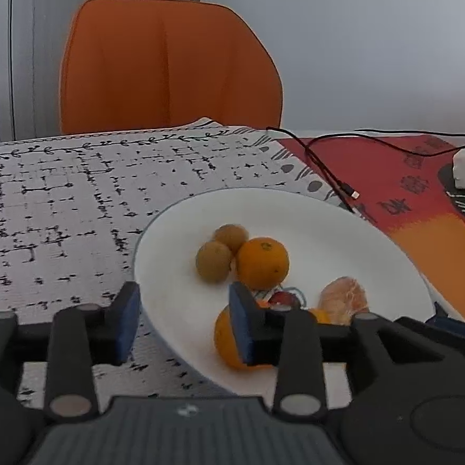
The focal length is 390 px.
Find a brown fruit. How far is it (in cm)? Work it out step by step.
Location: (215, 256)
Opposite edges: (210, 283), (216, 241)
Span in the image = √((216 − 210)² + (283 − 241)²) = 42 px
Actual span ≈ 2.9 cm
Depth = focal length × actual span ÷ span in the image = 390 × 2.9 ÷ 42 = 26.9 cm
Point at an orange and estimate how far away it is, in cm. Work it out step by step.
Location: (261, 258)
Opposite edges: (236, 263), (288, 263)
Span in the image = 288 − 236 = 52 px
Actual span ≈ 3.6 cm
Depth = focal length × actual span ÷ span in the image = 390 × 3.6 ÷ 52 = 27.0 cm
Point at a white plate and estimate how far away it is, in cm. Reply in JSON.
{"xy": [328, 244], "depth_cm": 30.0}
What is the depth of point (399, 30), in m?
0.770
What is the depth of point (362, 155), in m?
0.538
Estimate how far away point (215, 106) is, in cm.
78.7
